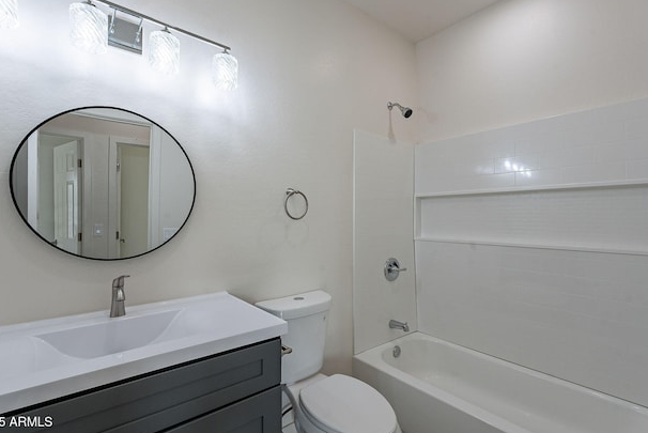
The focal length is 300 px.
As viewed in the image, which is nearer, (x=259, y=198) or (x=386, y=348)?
(x=259, y=198)

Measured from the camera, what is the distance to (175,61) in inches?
49.9

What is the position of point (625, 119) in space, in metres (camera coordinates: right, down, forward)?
(1.57, -0.51, 1.62)

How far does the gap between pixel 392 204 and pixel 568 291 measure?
3.81 ft

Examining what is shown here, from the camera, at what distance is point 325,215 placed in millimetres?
1946

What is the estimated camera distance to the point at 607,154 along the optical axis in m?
1.66

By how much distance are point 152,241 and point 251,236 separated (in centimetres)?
47

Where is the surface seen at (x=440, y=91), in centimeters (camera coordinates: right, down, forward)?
(92, -100, 244)

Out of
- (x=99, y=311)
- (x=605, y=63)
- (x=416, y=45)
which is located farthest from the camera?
(x=416, y=45)

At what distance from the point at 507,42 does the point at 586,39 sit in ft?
1.44

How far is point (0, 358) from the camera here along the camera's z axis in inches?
32.6

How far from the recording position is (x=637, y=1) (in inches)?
63.6

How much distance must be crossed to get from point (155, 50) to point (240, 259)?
1.00 meters

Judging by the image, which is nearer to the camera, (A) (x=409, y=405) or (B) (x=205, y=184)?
(B) (x=205, y=184)

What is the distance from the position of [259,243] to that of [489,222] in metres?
1.57

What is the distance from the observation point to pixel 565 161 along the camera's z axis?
180cm

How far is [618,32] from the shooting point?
1670 mm

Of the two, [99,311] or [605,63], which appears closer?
[99,311]

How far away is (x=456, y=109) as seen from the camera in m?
2.34

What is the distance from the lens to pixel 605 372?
5.50ft

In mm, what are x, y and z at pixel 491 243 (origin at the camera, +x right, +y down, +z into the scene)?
(1131, 180, 2087)

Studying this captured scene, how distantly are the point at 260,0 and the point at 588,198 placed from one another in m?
2.12

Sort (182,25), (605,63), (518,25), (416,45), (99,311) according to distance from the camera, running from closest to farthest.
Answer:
(99,311) → (182,25) → (605,63) → (518,25) → (416,45)
